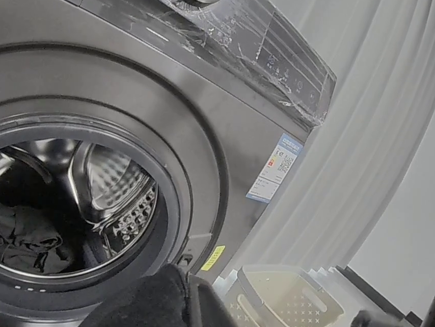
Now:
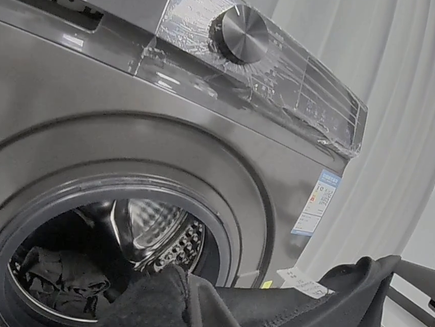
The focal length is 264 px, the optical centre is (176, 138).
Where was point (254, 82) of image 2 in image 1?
[210, 26]
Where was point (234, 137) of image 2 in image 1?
[186, 84]
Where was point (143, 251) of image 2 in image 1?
[102, 213]
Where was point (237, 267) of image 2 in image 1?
[187, 227]
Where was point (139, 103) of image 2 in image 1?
[85, 36]
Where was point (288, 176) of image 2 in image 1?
[244, 135]
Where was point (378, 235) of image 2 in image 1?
[343, 219]
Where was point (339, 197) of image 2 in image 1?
[303, 176]
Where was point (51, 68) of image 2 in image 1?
out of view
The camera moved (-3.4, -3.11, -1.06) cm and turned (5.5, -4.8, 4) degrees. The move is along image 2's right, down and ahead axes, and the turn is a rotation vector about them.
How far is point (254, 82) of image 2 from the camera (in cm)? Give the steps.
In image 1: (210, 26)
Lens distortion: too large to triangulate
Depth by eye: about 27.2 cm
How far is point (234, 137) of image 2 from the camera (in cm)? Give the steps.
In image 1: (186, 84)
Lens distortion: small
Corrected for the turn = (186, 84) rotated by (-5.5, 4.8, -4) degrees = (205, 108)
Shift in x = 205 - 234 = -29 px
Pixels from centre = 205 - 176 = 29 px
Depth = (focal length * move right - pixels from centre * move ahead) / shift = (264 * (-3.4) - 29 * (-1.06)) / (-29) = (-897.6 - (-30.74)) / (-29) = -866.86 / (-29) = 29.9 cm
